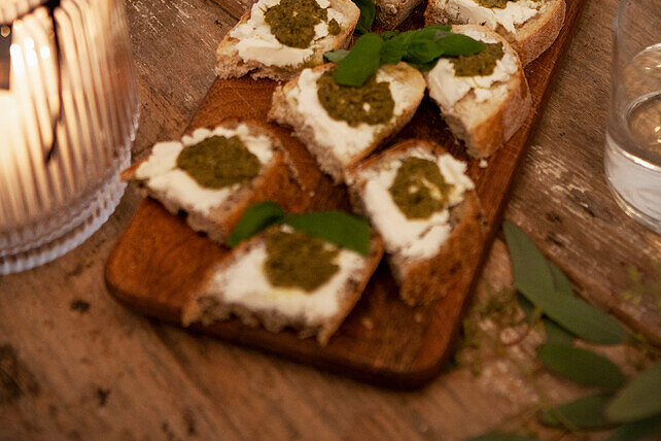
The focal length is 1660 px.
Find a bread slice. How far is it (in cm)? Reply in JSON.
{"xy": [279, 299], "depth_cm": 78.5}
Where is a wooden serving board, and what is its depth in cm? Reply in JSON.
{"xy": [378, 316], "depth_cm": 81.1}
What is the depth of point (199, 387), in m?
0.80
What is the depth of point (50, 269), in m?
0.84
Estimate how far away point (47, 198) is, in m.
0.81
